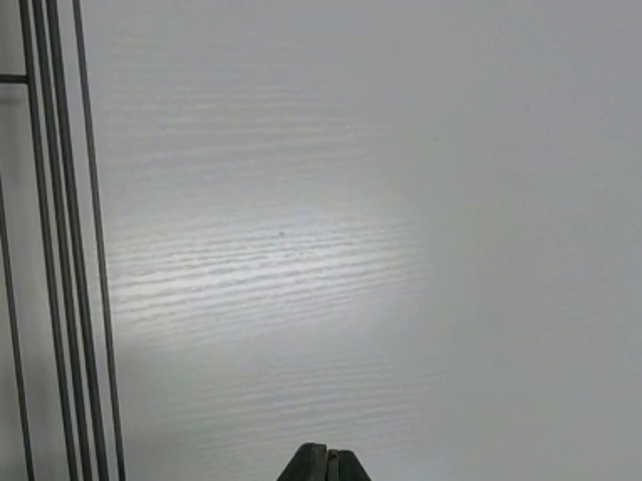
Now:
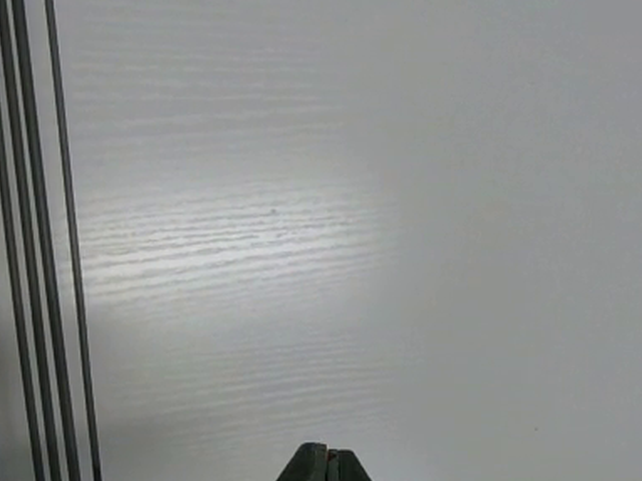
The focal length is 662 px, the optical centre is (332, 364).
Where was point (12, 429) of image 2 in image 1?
[49, 434]
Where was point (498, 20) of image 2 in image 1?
[495, 54]
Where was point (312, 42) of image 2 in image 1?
[319, 81]
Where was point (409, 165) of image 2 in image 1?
[412, 189]
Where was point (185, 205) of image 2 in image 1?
[204, 230]
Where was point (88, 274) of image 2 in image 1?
[113, 293]
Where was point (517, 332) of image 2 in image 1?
[518, 345]
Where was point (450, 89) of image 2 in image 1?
[449, 119]
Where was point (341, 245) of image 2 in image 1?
[348, 265]
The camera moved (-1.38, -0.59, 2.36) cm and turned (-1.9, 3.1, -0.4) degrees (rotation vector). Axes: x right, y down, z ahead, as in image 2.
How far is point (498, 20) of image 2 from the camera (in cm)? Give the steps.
Match in image 1: (495, 54)
Lens distortion: small
Corrected for the turn = (495, 54) rotated by (1.9, -3.1, 0.4) degrees = (462, 32)
Shift in x = 462 - 498 = -36 px
Pixels from centre = 462 - 332 = 130 px
Depth = (focal length × move right - pixels from centre × move ahead) / shift = (662 × (-1.38) - 130 × 2.36) / (-36) = (-913.56 - 306.8) / (-36) = -1220.36 / (-36) = 33.9 cm
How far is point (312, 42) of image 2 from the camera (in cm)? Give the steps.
Match in image 1: (319, 81)
Lens distortion: small
Corrected for the turn = (319, 81) rotated by (1.9, -3.1, 0.4) degrees = (285, 54)
Shift in x = 285 - 312 = -27 px
Pixels from centre = 285 - 332 = -47 px
Depth = (focal length × move right - pixels from centre × move ahead) / shift = (662 × (-1.38) - (-47) × 2.36) / (-27) = (-913.56 - (-110.92)) / (-27) = -802.64 / (-27) = 29.7 cm
